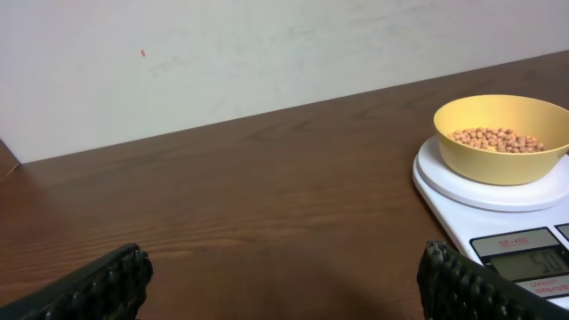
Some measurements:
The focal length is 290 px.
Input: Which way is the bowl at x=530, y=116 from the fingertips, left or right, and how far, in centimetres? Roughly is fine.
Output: right: 26 centimetres
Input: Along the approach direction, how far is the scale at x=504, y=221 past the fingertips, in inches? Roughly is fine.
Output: 5 inches
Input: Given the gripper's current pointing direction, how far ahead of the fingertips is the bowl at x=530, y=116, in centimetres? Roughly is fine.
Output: 22 centimetres
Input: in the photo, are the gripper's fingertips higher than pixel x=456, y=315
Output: yes
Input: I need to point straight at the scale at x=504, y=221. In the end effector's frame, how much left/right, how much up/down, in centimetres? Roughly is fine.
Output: right: 20 centimetres and down: 9 centimetres
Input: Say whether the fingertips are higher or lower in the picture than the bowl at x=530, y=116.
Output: lower
